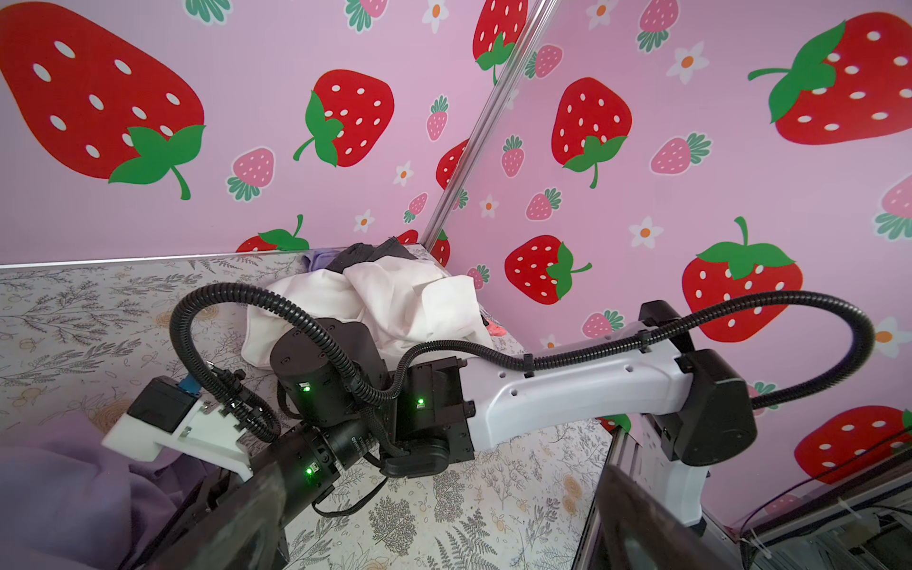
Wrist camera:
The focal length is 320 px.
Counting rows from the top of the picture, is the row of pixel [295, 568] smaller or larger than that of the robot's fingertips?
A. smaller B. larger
B
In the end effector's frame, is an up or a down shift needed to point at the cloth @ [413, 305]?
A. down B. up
A
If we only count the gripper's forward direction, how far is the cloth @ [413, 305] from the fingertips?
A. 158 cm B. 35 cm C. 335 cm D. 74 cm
B
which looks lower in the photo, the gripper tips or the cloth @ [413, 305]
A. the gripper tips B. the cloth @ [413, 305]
A
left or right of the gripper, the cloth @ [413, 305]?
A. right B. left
B
